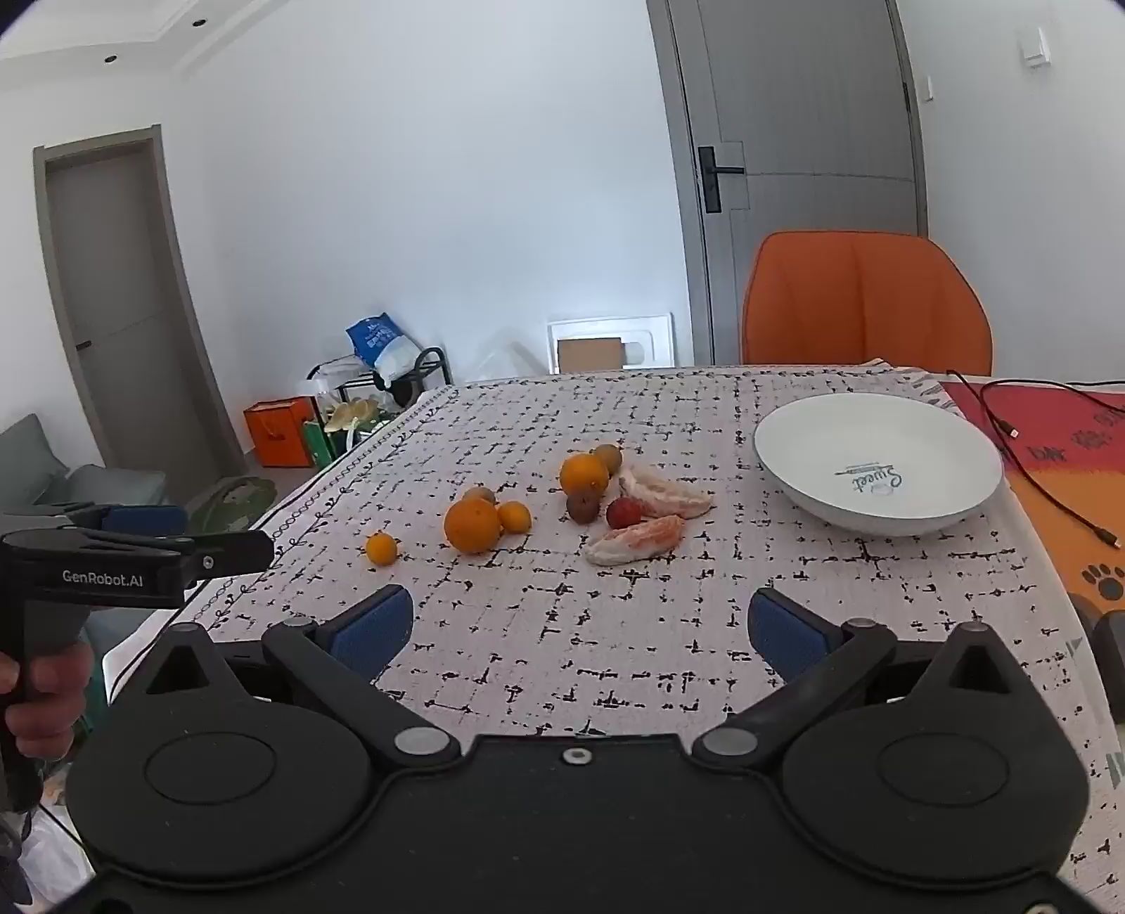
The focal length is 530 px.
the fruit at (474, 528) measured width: 1.6 in
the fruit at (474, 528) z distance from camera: 14.6 in
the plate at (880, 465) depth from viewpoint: 15.4 in
